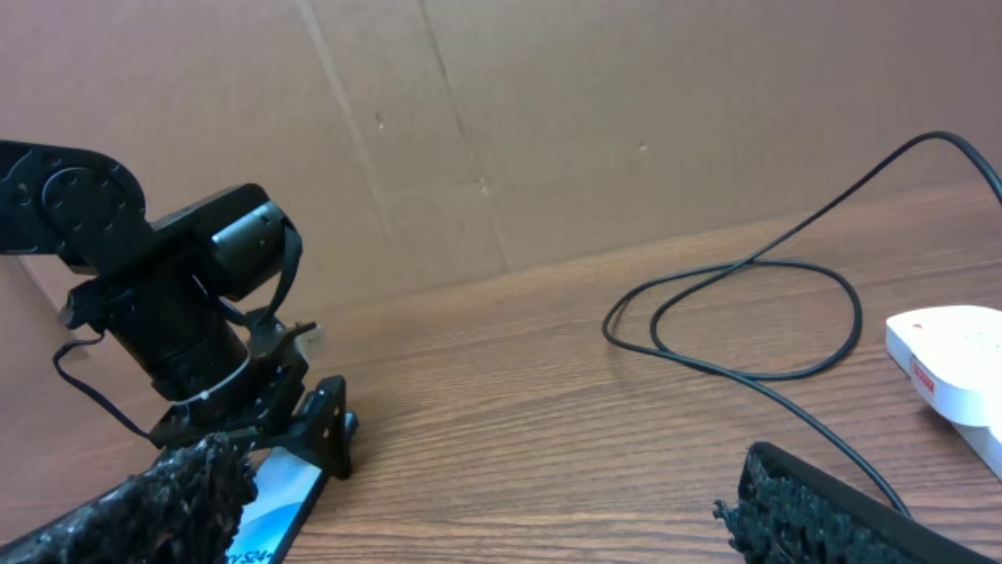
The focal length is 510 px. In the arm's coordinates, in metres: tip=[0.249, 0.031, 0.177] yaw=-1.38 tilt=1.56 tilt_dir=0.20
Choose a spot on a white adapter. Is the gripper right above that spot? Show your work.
White adapter: at (944, 339)
Spot straight below the gripper: below the image
Gap right in the image ≈ 0.217 m
Gap up in the image ≈ 0.176 m
Image right, in the arm's axes = (cos(yaw), sin(yaw)) = (cos(-1.38), sin(-1.38)) = (0.190, -0.982)
Image up, in the arm's axes = (-sin(yaw), cos(yaw)) = (0.982, 0.190)
Move = gap right × image right + gap up × image up = 0.217 × (0.190, -0.982) + 0.176 × (0.982, 0.190) = (0.214, -0.180) m
Goal = tip + move = (0.249, 0.031) + (0.214, -0.180) = (0.463, -0.149) m
Distance to move = √(0.214² + (-0.180)²) = 0.280 m
Lined up (within 0.02 m)? 0.280 ≥ 0.02, so no
